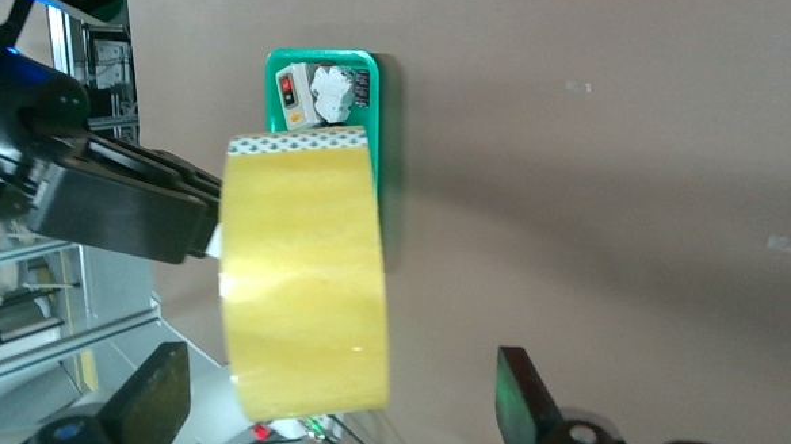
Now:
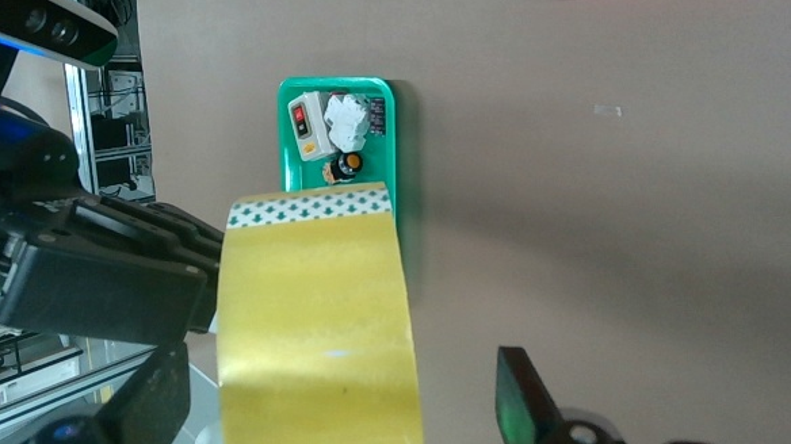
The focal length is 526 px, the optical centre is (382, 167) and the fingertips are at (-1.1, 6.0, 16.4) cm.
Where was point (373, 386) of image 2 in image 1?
[345, 282]
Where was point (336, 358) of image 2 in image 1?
[318, 256]
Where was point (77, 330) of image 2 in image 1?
[95, 243]
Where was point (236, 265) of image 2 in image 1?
[236, 183]
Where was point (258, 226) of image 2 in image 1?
[254, 154]
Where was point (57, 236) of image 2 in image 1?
[79, 161]
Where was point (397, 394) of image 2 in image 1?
[366, 287]
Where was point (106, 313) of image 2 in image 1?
[120, 229]
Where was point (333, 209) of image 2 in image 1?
[318, 142]
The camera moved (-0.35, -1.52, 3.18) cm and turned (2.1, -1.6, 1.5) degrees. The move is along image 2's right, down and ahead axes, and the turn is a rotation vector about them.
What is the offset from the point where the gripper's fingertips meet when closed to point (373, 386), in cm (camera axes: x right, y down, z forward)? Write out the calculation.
Same point in image 1: (345, 282)
Lens distortion: small
Corrected for the turn = (345, 282) rotated by (-2.1, 1.6, -1.5) degrees = (363, 303)
Parallax in y = 303 − 386 = -83 px
Pixels from centre = 303 − 167 = 136 px
Depth = (focal length × move down − pixels from centre × move ahead) / parallax = (526 × (-1.52) − 136 × 3.18) / (-83) = (-799.52 − 432.48) / (-83) = -1232 / (-83) = 14.8 cm
Right of the camera = (x − centre x) × depth / focal length = (373 − 382) × 14.8 / 526 = -0.3 cm
Down from the camera = (y − centre y) × depth / focal length = (386 − 167) × 14.8 / 526 = 6.2 cm
From the fingertips = (right, down, depth) − fingertips = (-0.3, 6.2, 14.8) − (-1.1, 6.0, 16.4) = (0.8, 0.2, -1.6) cm
Between the fingers? yes
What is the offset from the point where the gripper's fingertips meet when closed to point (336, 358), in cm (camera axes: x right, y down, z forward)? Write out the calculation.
Same point in image 1: (318, 256)
Lens distortion: small
Corrected for the turn = (318, 256) rotated by (-2.1, 1.6, -1.5) degrees = (335, 277)
Parallax in y = 277 − 358 = -81 px
Pixels from centre = 277 − 167 = 110 px
Depth = (focal length × move down − pixels from centre × move ahead) / parallax = (526 × (-1.52) − 110 × 3.18) / (-81) = (-799.52 − 349.8) / (-81) = -1149.32 / (-81) = 14.2 cm
Right of the camera = (x − centre x) × depth / focal length = (336 − 382) × 14.2 / 526 = -1.2 cm
Down from the camera = (y − centre y) × depth / focal length = (358 − 167) × 14.2 / 526 = 5.2 cm
From the fingertips = (right, down, depth) − fingertips = (-1.2, 5.2, 14.2) − (-1.1, 6.0, 16.4) = (-0.1, -0.8, -2.2) cm
Between the fingers? maybe
